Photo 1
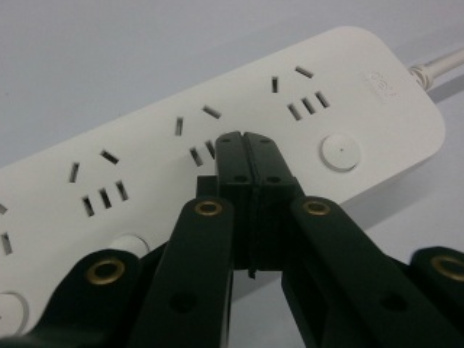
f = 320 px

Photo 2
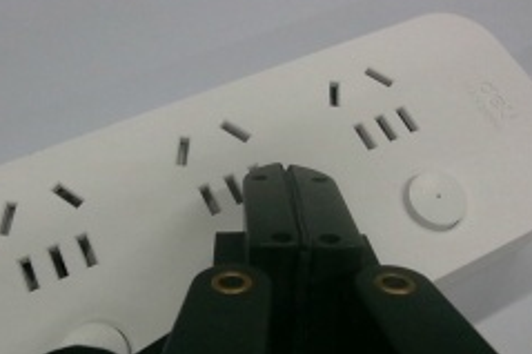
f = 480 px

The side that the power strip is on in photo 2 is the left.
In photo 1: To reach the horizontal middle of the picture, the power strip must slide left.
